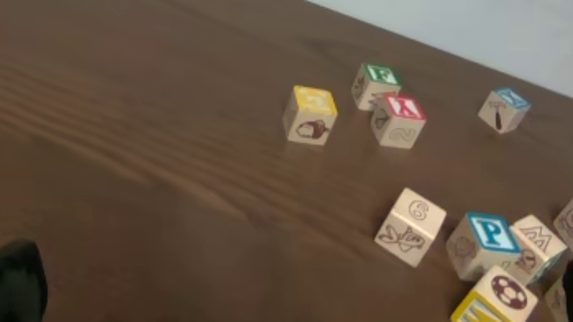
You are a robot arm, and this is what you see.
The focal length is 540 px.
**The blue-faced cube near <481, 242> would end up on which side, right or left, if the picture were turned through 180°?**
left

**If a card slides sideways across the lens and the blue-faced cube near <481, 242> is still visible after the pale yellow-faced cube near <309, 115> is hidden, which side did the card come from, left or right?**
left

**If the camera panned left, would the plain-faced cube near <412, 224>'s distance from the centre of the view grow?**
yes

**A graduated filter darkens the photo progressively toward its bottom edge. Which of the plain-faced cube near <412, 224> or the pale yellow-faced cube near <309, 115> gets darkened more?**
the plain-faced cube

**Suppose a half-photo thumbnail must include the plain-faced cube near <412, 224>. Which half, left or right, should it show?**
right

